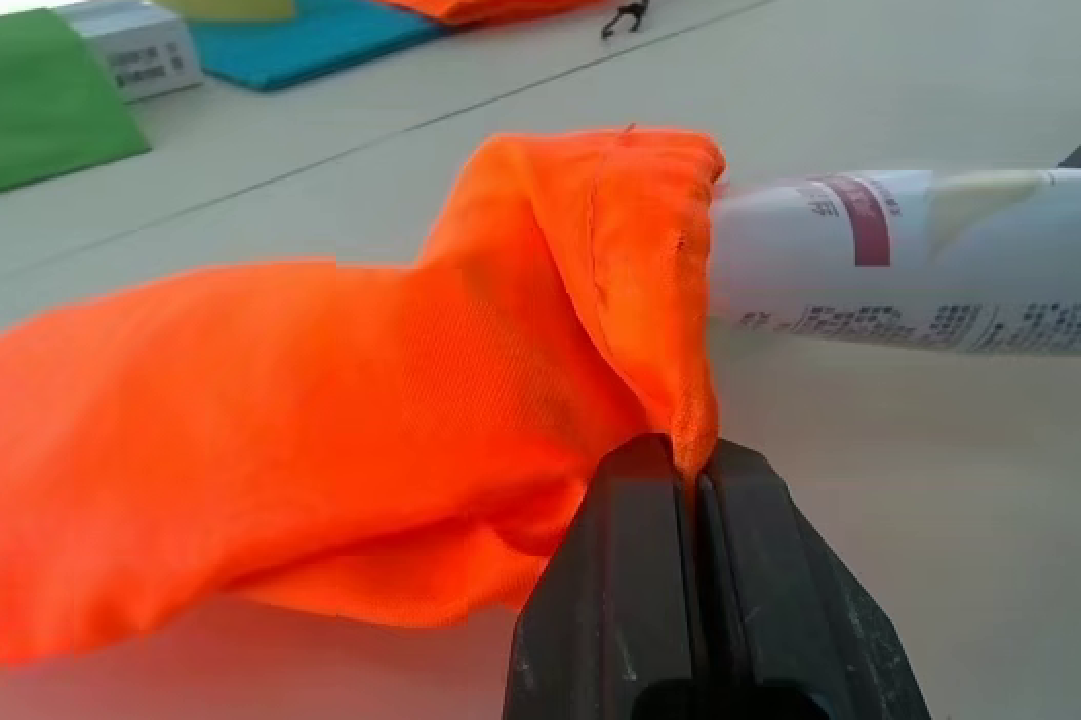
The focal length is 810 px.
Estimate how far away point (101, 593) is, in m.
0.135
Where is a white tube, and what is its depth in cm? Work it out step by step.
Position in the image: (1053, 259)
Endpoints: (982, 173), (982, 351)
Size in pixels = 351 - 173 = 178 px
Real size: about 3.2 cm
Depth = focal length * real size / size in pixels = 810 * 3.2 / 178 = 14.6 cm
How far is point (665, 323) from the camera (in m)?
0.098
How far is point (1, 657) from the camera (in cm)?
14.2
